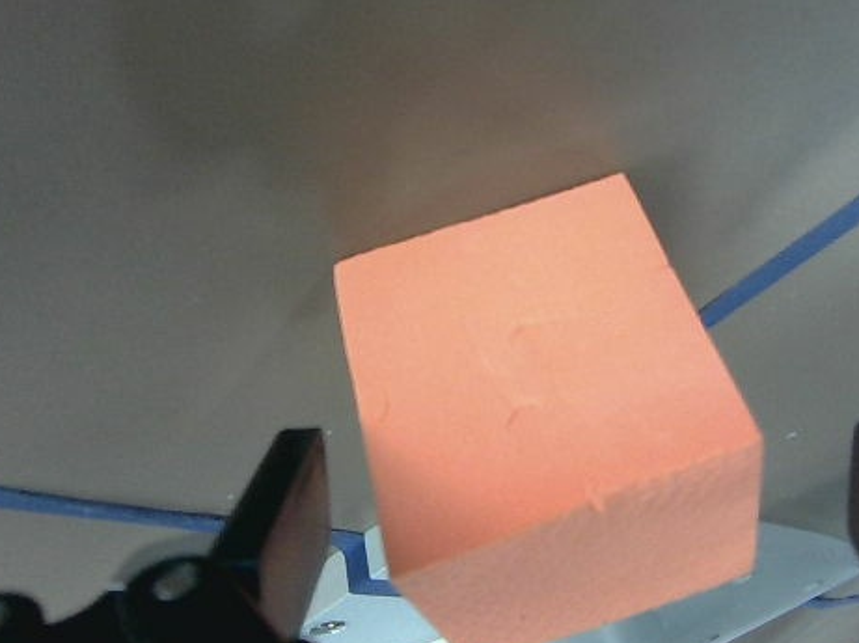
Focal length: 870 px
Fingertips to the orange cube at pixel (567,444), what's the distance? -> 22 mm
